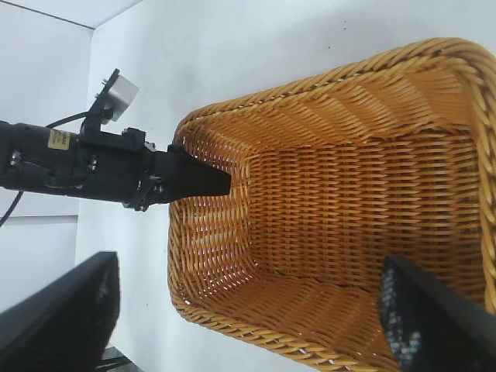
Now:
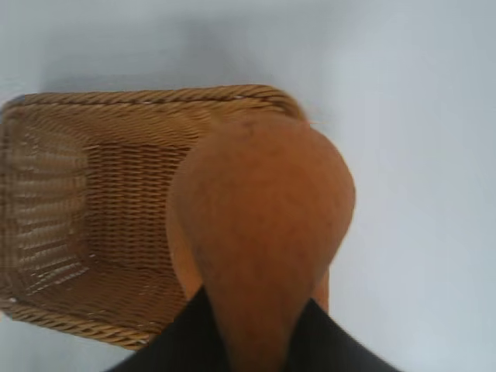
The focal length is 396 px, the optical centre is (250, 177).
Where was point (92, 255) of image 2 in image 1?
[256, 263]
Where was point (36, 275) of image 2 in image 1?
[208, 280]
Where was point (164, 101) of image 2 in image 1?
[316, 86]
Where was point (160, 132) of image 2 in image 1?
[314, 129]
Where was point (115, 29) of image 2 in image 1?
[270, 43]
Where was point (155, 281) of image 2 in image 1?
[318, 291]
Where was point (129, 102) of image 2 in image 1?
[282, 96]
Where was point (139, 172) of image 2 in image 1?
[296, 176]
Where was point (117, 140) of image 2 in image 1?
[275, 147]
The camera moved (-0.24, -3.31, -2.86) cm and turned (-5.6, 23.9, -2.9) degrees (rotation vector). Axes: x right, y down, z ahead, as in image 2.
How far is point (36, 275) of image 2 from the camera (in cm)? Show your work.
Same point in image 1: (208, 280)
Lens distortion: small
Corrected for the turn = (208, 280) rotated by (5.6, -23.9, 2.9) degrees = (20, 244)
Shift in y = 244 - 275 = -31 px
Pixels from centre = 244 - 177 = 67 px
Depth = (focal length * move down - pixels from centre * move ahead) / shift = (396 * (-3.31) - 67 * (-2.86)) / (-31) = (-1310.76 - (-191.62)) / (-31) = -1119.14 / (-31) = 36.1 cm
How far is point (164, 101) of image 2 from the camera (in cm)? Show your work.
Same point in image 1: (316, 86)
Lens distortion: small
Corrected for the turn = (316, 86) rotated by (5.6, -23.9, 2.9) degrees = (153, 41)
Shift in y = 41 - 101 = -60 px
Pixels from centre = 41 - 177 = -136 px
Depth = (focal length * move down - pixels from centre * move ahead) / shift = (396 * (-3.31) - (-136) * (-2.86)) / (-60) = (-1310.76 - 388.96) / (-60) = -1699.72 / (-60) = 28.3 cm
